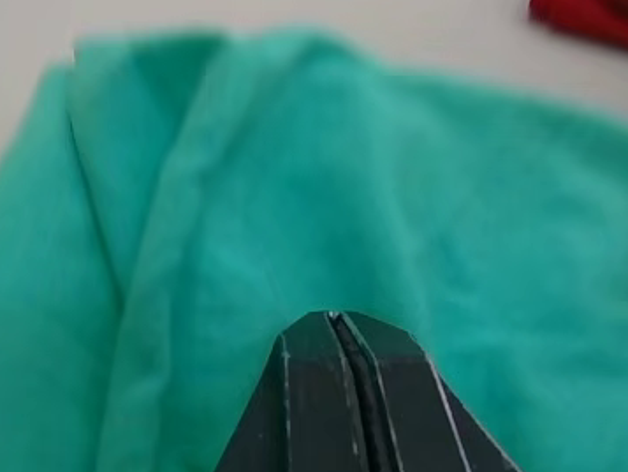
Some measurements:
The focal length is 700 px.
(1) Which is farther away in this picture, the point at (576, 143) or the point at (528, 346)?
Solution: The point at (576, 143)
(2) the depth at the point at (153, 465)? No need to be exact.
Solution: 3 inches
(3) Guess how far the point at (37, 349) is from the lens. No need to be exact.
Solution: 3 inches
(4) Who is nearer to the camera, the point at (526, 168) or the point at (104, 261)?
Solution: The point at (104, 261)
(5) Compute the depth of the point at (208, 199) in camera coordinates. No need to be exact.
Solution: 4 inches
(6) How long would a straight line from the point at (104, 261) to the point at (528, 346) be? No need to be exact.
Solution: 3 inches
